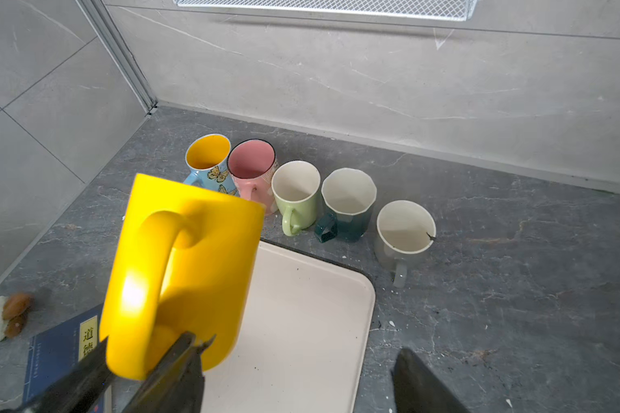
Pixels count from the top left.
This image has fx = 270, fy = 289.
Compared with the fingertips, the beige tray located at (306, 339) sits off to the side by 0.5 cm to the right.
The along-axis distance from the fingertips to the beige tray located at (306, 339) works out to 22.6 cm.
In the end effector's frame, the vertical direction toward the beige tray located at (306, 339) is down.
